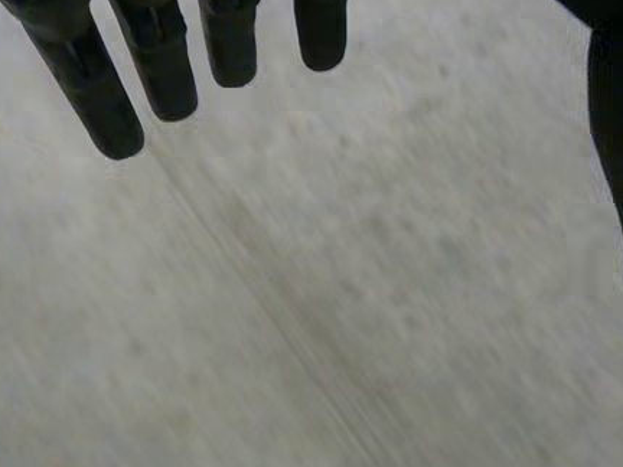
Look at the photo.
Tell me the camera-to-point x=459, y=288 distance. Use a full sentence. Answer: The estimated depth of point x=459, y=288 from the camera is 61.5 centimetres.
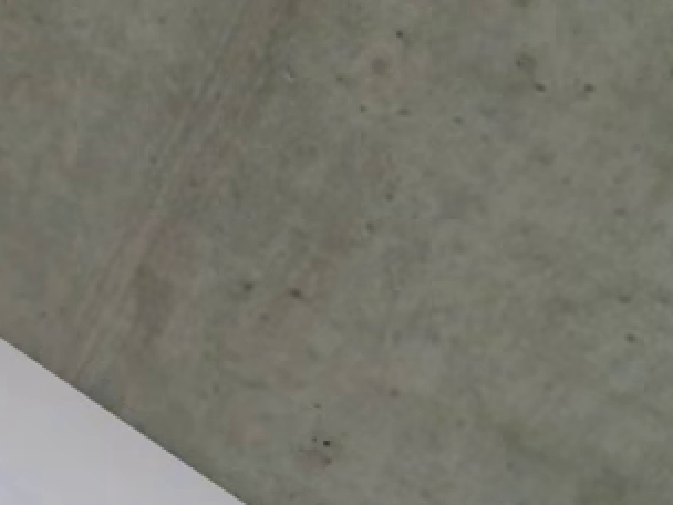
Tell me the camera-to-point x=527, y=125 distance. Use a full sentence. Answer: The estimated depth of point x=527, y=125 from the camera is 65.2 centimetres.
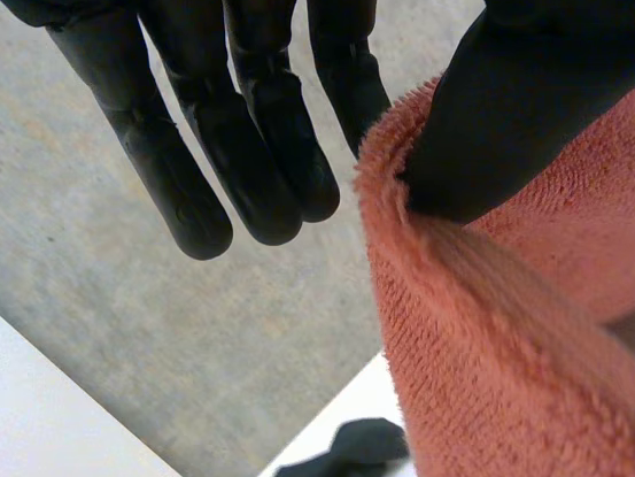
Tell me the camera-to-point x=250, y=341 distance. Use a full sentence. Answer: The estimated depth of point x=250, y=341 from the camera is 69.3 centimetres.
